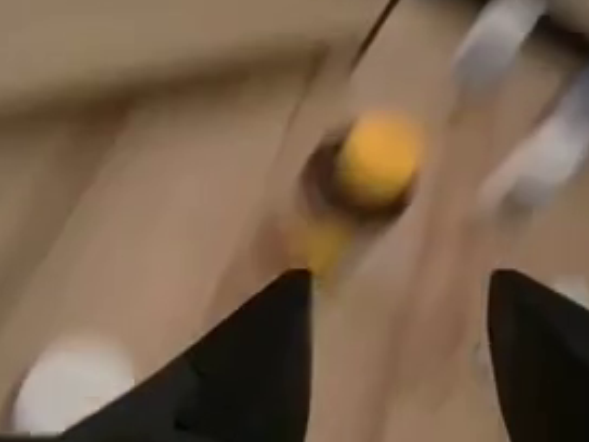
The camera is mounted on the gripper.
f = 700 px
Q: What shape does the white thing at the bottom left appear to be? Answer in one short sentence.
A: It looks rounded.
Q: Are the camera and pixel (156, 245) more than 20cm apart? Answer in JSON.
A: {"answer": true}
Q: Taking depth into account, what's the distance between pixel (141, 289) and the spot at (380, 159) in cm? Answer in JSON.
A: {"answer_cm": 18}
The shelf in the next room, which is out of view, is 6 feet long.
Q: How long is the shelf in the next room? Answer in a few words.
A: 6 feet
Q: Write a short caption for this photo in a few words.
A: Blurry wrist-camera view of a tan surface
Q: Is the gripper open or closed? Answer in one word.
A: Open
